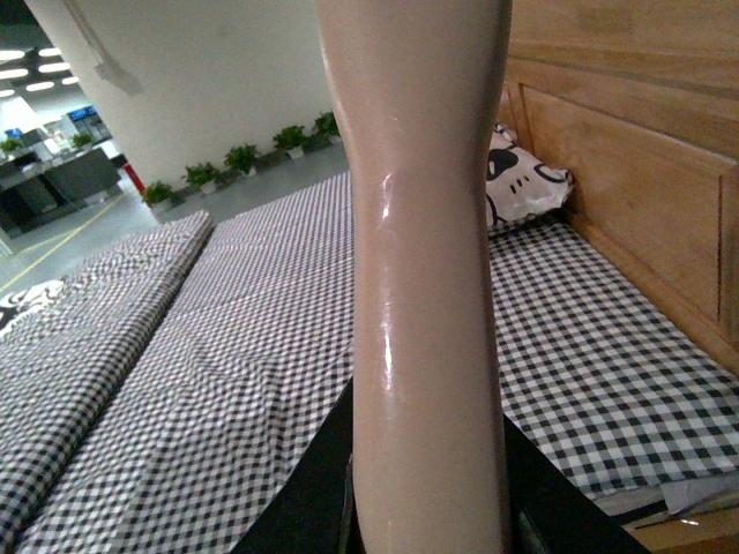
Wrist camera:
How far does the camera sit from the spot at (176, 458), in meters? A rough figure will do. Estimated at 0.75 m.
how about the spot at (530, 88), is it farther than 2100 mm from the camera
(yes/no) No
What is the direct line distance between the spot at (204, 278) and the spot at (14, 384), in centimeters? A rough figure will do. roughly 54 cm
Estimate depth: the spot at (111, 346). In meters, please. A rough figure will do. 1.08 m, roughly.
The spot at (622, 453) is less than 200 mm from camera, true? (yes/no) No
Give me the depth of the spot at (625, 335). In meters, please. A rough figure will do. Estimated at 0.64 m.
